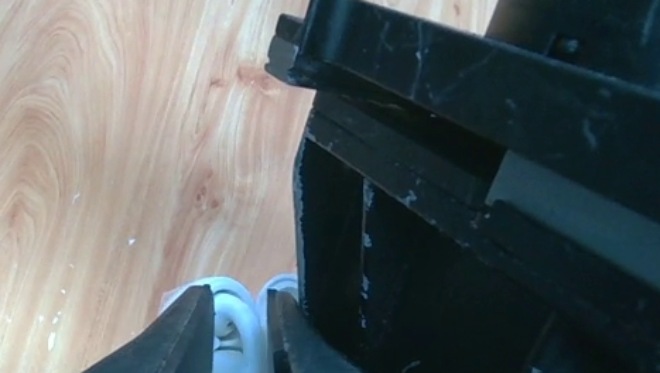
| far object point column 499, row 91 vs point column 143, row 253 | point column 143, row 253 |
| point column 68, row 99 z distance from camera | 334 millimetres |
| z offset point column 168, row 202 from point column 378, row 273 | 244 millimetres |
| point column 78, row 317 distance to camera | 316 millimetres |
